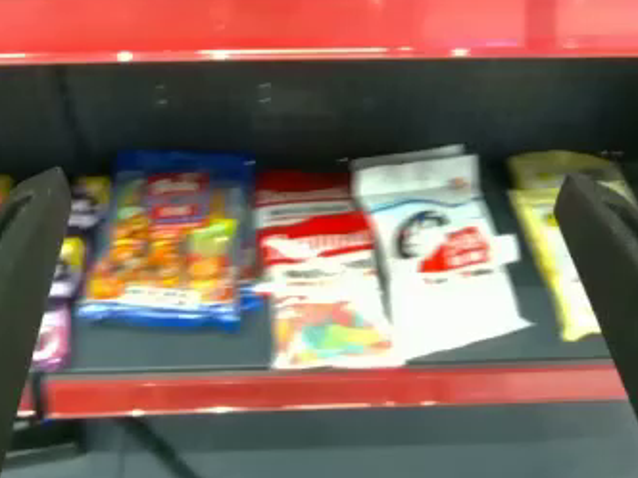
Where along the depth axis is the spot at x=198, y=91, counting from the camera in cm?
70.9 centimetres

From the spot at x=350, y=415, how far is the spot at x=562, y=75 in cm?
58.9 centimetres

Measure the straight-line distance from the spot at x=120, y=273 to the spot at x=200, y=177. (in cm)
15.6 centimetres

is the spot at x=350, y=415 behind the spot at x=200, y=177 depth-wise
yes

